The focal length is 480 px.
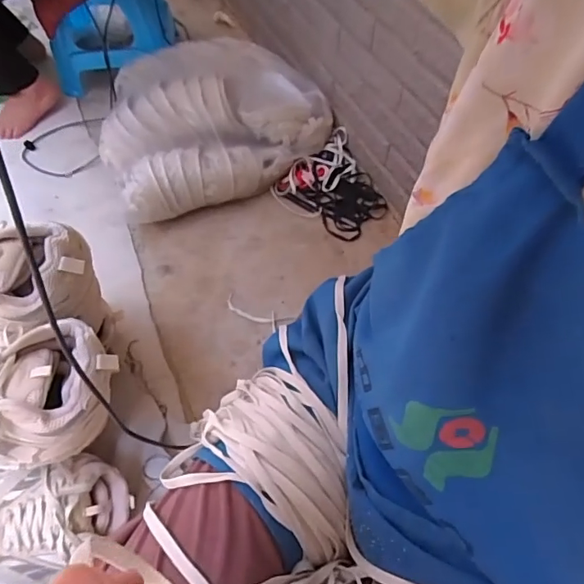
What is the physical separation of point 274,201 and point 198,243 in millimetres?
206

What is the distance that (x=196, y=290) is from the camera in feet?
3.20

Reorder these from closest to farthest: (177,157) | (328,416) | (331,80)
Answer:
(328,416) → (177,157) → (331,80)

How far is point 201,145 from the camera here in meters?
1.05

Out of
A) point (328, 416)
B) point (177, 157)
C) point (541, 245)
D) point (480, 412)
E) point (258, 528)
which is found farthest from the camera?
point (177, 157)

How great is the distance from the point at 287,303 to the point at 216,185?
0.30 metres

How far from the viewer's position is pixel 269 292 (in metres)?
0.97

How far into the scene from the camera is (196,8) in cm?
177.9

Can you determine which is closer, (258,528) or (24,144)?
(258,528)

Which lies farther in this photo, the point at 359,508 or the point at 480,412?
the point at 359,508

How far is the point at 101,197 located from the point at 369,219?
2.020 ft

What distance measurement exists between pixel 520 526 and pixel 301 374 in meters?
0.21

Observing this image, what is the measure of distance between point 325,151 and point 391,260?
93.7 centimetres

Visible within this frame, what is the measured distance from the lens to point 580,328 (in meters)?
0.20

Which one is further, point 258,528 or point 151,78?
point 151,78

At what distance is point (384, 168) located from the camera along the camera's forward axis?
3.447ft

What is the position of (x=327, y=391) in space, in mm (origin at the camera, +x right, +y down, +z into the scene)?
(31, 88, 424)

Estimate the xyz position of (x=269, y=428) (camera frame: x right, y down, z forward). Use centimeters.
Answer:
(-1.7, 10.8, 38.2)

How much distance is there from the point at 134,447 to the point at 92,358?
11.74 inches

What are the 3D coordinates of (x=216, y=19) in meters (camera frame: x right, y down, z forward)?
(-0.263, -0.957, 1.643)

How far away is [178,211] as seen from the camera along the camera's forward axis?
103.0cm

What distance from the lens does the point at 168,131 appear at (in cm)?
104.4

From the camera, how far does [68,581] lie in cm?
16.4
